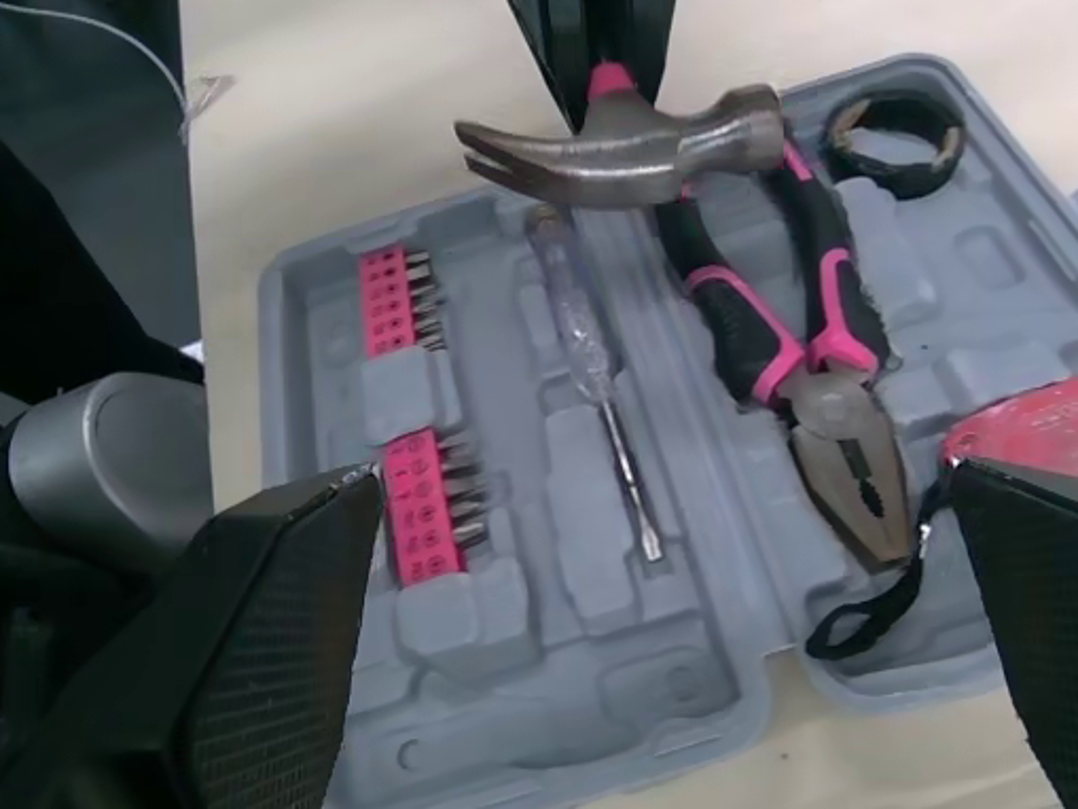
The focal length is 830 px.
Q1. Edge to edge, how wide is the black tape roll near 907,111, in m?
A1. 0.043 m

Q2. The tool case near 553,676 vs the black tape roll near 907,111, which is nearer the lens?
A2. the tool case

